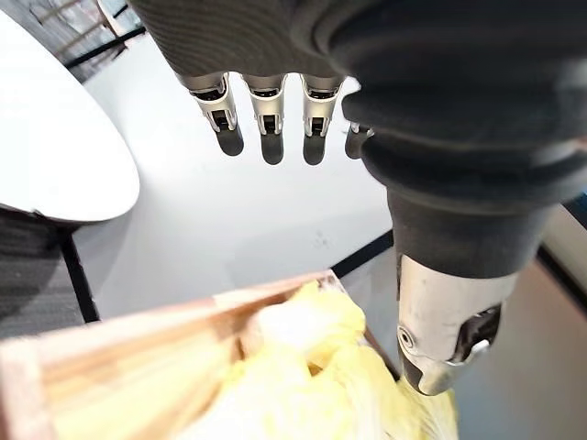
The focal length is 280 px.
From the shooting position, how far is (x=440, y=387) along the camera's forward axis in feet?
0.433

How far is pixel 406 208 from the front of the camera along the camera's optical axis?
0.079 m

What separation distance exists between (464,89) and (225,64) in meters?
0.066

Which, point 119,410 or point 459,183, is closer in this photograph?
point 459,183

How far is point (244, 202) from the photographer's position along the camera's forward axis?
0.761m

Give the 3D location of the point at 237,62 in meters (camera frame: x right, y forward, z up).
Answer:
(-0.019, 0.082, 0.049)

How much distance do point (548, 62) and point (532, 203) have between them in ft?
0.092

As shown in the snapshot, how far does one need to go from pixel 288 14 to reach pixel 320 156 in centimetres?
12.8

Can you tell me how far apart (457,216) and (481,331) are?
0.055 meters

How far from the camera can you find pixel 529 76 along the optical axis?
4.6 centimetres

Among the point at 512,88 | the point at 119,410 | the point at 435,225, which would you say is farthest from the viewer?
the point at 119,410

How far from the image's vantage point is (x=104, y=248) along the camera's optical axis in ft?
2.751

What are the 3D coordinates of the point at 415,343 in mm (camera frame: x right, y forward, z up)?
(48, 117, -48)

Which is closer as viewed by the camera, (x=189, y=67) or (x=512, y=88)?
(x=512, y=88)

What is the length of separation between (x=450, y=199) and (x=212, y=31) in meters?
0.072

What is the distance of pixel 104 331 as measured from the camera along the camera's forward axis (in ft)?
0.509

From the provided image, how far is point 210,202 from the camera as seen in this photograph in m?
0.789

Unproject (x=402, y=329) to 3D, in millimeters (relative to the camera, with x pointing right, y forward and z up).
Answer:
(44, 121, -44)

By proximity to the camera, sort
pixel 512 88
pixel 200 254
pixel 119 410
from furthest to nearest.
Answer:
pixel 200 254
pixel 119 410
pixel 512 88

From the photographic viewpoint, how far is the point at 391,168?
7.0cm

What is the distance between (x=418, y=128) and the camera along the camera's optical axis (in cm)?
5.7

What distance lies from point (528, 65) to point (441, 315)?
8.1cm

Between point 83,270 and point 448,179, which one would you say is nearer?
point 448,179
